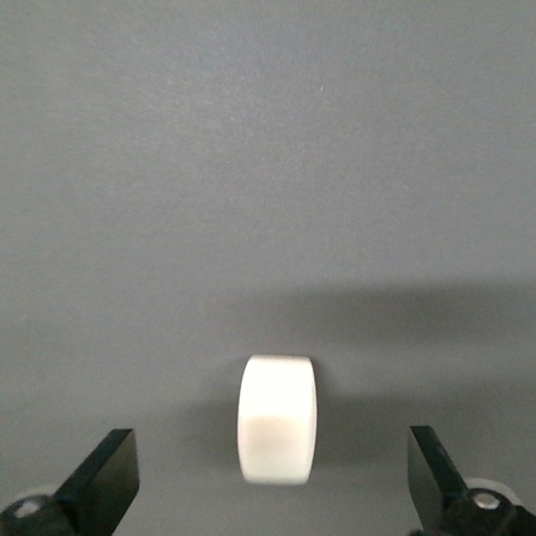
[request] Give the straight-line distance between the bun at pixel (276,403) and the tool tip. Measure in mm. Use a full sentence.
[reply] The distance separating the bun at pixel (276,403) from the fingertips is 54 mm.
